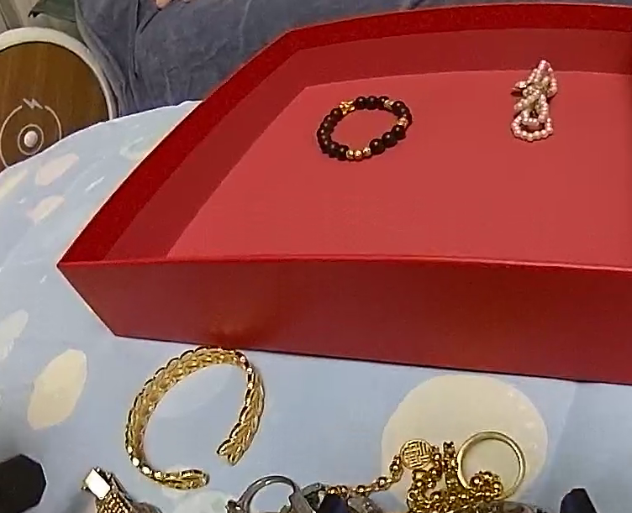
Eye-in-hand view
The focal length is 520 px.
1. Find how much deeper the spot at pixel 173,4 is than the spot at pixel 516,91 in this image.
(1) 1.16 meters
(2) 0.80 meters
2
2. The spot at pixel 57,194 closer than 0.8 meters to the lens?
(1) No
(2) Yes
2
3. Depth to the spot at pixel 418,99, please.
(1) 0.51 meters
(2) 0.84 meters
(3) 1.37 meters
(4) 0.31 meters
4
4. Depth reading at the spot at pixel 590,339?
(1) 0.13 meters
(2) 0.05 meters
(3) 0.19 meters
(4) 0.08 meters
1
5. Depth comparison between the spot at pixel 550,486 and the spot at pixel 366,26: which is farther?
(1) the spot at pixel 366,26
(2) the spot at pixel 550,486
1
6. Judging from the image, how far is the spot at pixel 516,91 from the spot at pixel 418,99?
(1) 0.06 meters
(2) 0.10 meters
1
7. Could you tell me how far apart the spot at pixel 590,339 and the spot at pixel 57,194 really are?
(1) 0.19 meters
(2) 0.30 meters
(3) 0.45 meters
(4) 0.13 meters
3
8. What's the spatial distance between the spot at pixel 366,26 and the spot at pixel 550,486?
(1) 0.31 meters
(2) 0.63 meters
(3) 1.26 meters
1
